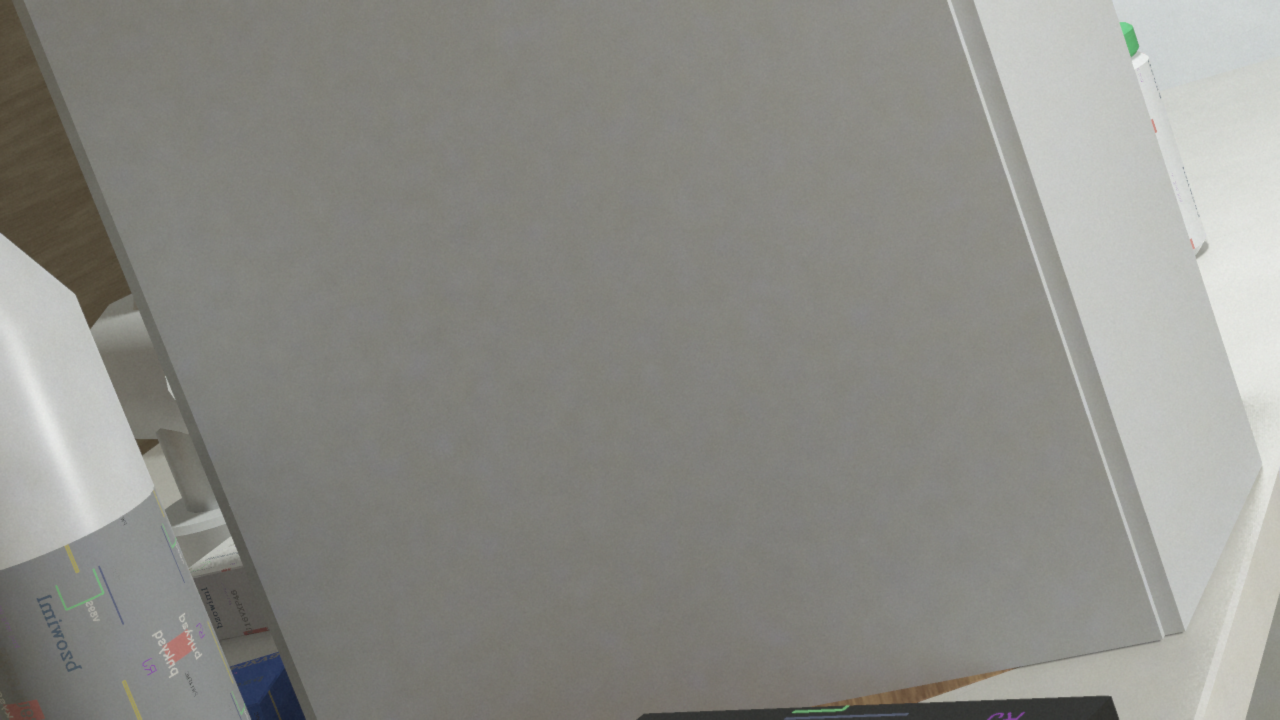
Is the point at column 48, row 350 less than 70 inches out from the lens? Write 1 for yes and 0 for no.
1

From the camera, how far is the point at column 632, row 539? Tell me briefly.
Looks like 41.6 inches.

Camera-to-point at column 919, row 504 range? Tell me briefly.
I'd estimate 39.7 inches.

